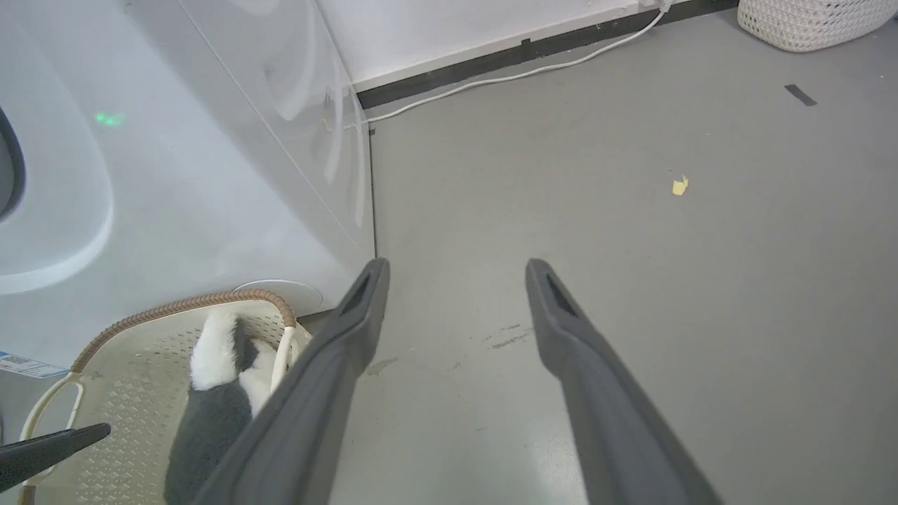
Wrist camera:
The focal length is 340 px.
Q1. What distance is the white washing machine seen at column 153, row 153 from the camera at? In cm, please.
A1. 25.8

